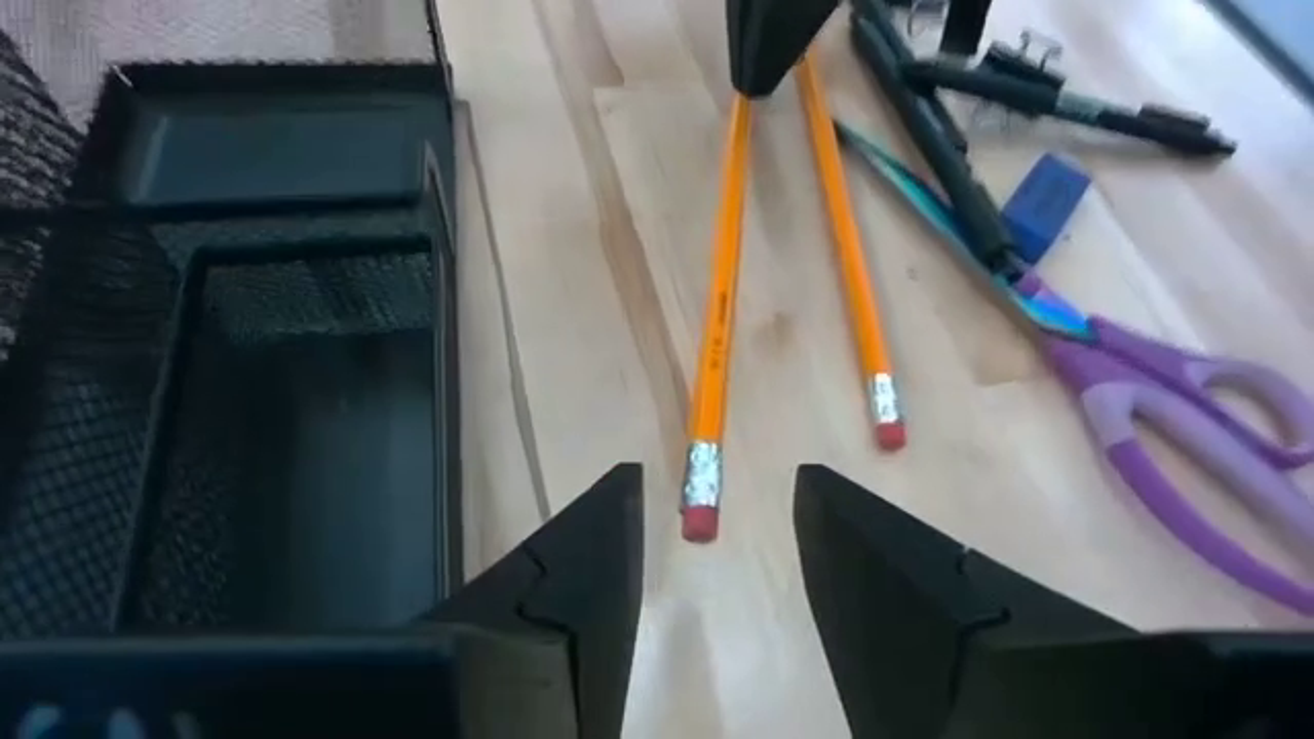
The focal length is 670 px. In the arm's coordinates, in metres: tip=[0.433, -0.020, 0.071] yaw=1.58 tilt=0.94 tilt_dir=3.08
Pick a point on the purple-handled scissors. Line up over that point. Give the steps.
Purple-handled scissors: pixel (1134, 378)
Going straight down, the gripper lands at: (681, 593)
Error right in the image ~ 0.134 m
Error up in the image ~ 0.063 m
Image right, in the arm's axes = (cos(yaw), sin(yaw)) = (cos(1.58), sin(1.58)) = (-0.009, 1.000)
Image up, in the arm's axes = (-sin(yaw), cos(yaw)) = (-1.000, -0.009)
Move = error right * image right + error up * image up = 0.134 * (-0.009, 1.000) + 0.063 * (-1.000, -0.009) = (-0.064, 0.133) m
Target = tip + move = (0.433, -0.020) + (-0.064, 0.133) = (0.369, 0.113) m
Distance to move = sqrt((-0.064)**2 + 0.133**2) = 0.148 m
Lined up before moving (within 0.02 m)? 0.148 >= 0.02, so no
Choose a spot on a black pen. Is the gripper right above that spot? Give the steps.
Black pen: pixel (1171, 126)
Going straight down, the gripper lands at: (681, 593)
Error right in the image ~ 0.192 m
Error up in the image ~ 0.178 m
Image right, in the arm's axes = (cos(yaw), sin(yaw)) = (cos(1.58), sin(1.58)) = (-0.009, 1.000)
Image up, in the arm's axes = (-sin(yaw), cos(yaw)) = (-1.000, -0.009)
Move = error right * image right + error up * image up = 0.192 * (-0.009, 1.000) + 0.178 * (-1.000, -0.009) = (-0.180, 0.190) m
Target = tip + move = (0.433, -0.020) + (-0.180, 0.190) = (0.253, 0.170) m
Distance to move = sqrt((-0.180)**2 + 0.190**2) = 0.262 m
Lined up (within 0.02 m)? 0.262 >= 0.02, so no
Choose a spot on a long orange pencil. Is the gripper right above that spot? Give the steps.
Long orange pencil: pixel (865, 317)
Going straight down, the gripper lands at: (681, 593)
Error right in the image ~ 0.056 m
Error up in the image ~ 0.081 m
Image right, in the arm's axes = (cos(yaw), sin(yaw)) = (cos(1.58), sin(1.58)) = (-0.009, 1.000)
Image up, in the arm's axes = (-sin(yaw), cos(yaw)) = (-1.000, -0.009)
Move = error right * image right + error up * image up = 0.056 * (-0.009, 1.000) + 0.081 * (-1.000, -0.009) = (-0.082, 0.055) m
Target = tip + move = (0.433, -0.020) + (-0.082, 0.055) = (0.351, 0.035) m
Distance to move = sqrt((-0.082)**2 + 0.055**2) = 0.099 m
Lined up (within 0.02 m)? 0.099 >= 0.02, so no
